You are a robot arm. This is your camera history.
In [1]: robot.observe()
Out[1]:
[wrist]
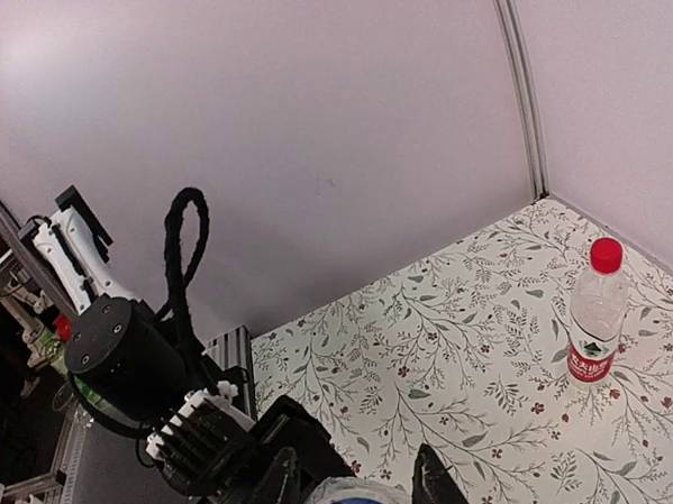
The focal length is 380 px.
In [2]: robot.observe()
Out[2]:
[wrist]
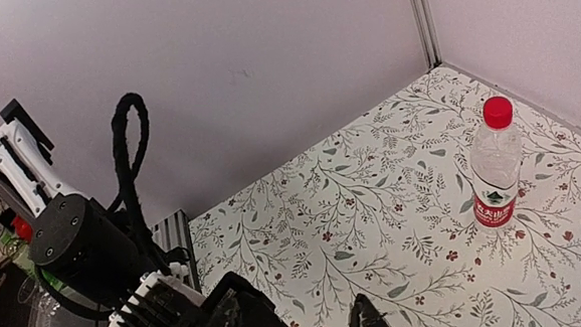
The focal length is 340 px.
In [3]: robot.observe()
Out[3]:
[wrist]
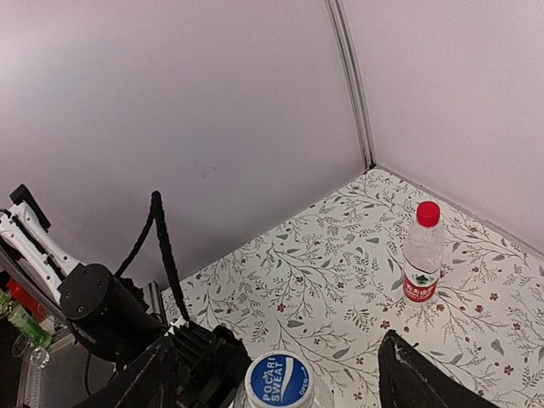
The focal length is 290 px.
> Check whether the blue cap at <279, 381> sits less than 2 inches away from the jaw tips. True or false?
True.
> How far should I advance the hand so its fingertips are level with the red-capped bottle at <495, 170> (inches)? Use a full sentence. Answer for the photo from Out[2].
For the fingertips to be even with the red-capped bottle at <495, 170>, the arm must advance 8.8 inches.
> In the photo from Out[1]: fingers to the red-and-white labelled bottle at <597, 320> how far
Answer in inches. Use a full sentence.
Measured at the fingertips, my distance to the red-and-white labelled bottle at <597, 320> is 13.4 inches.
